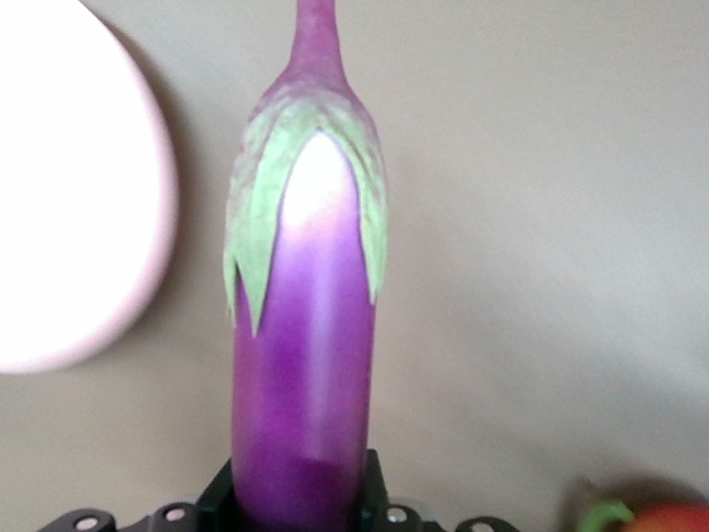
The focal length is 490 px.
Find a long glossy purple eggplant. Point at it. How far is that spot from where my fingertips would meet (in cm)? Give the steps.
Where the fingertips would meet: at (303, 495), depth ≈ 16.4 cm
Long glossy purple eggplant: at (307, 209), depth ≈ 10.0 cm
Ahead = object depth − fingertip depth = 10.0 − 16.4 = -6.4 cm
Right of the fingertips ≈ 0.5 cm
Down from the fingertips ≈ -8.3 cm
Straight-line distance = √(ahead² + right² + down²) = √((-6.4)² + 0.5² + (-8.3)²) = 10.5 cm
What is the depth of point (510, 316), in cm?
26.6
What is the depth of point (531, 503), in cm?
29.1
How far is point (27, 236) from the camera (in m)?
0.254
